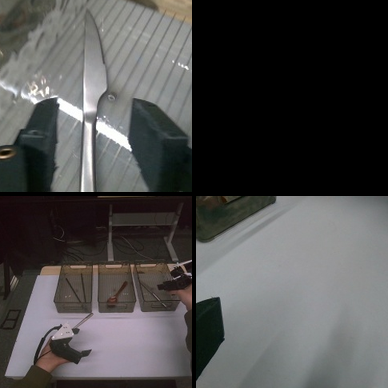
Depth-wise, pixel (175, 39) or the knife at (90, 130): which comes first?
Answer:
the knife at (90, 130)
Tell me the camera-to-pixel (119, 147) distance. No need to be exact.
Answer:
0.18 metres
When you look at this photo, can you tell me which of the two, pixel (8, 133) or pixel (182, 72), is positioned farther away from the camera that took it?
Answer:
pixel (182, 72)
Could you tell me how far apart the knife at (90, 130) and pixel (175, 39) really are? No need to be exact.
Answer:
0.13 metres
